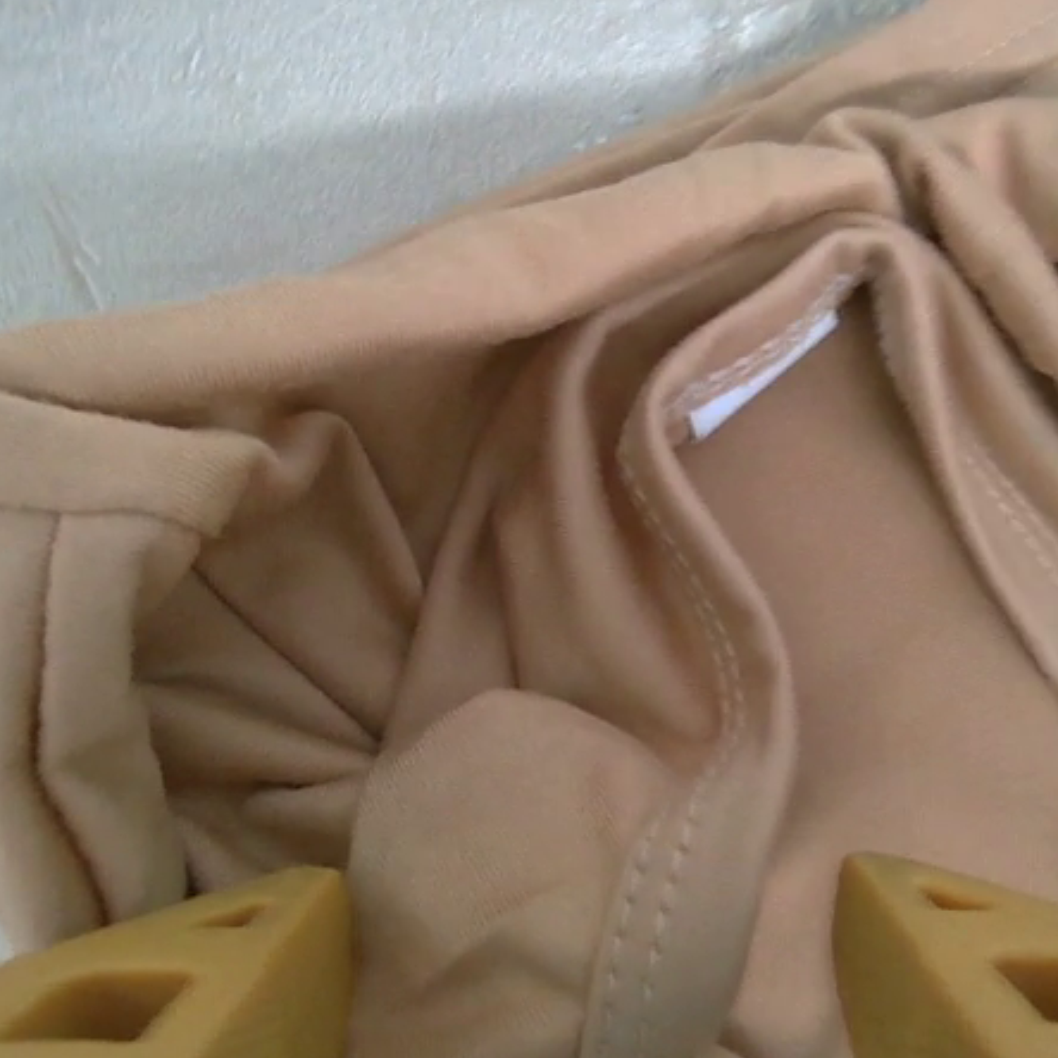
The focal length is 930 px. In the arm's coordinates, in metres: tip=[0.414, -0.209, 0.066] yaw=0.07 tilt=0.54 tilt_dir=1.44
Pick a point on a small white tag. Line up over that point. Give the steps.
Small white tag: pixel (706, 418)
Going straight down, the gripper lands at: (583, 896)
Gap right in the picture ≈ 0.018 m
Gap up in the picture ≈ 0.054 m
Picture right, in the arm's axes = (cos(yaw), sin(yaw)) = (cos(0.07), sin(0.07)) = (0.998, 0.070)
Picture up, in the arm's axes = (-sin(yaw), cos(yaw)) = (-0.070, 0.998)
Move = gap right * picture right + gap up * picture up = 0.018 * (0.998, 0.070) + 0.054 * (-0.070, 0.998) = (0.014, 0.055) m
New position = tip + move = (0.414, -0.209) + (0.014, 0.055) = (0.428, -0.154) m
Distance to move = sqrt(0.014^2 + 0.055^2) = 0.057 m
Lined up before the move (within 0.02 m)? 0.057 >= 0.02, so no
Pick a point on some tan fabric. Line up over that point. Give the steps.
Tan fabric: pixel (365, 568)
Going straight down, the gripper lands at: (583, 896)
Gap right in the picture ≈ -0.025 m
Gap up in the picture ≈ 0.034 m
Picture right, in the arm's axes = (cos(yaw), sin(yaw)) = (cos(0.07), sin(0.07)) = (0.998, 0.070)
Picture up, in the arm's axes = (-sin(yaw), cos(yaw)) = (-0.070, 0.998)
Move = gap right * picture right + gap up * picture up = -0.025 * (0.998, 0.070) + 0.034 * (-0.070, 0.998) = (-0.027, 0.032) m
New position = tip + move = (0.414, -0.209) + (-0.027, 0.032) = (0.387, -0.177) m
Distance to move = sqrt((-0.027)^2 + 0.032^2) = 0.042 m
Lined up before the move (within 0.02 m)? 0.042 >= 0.02, so no
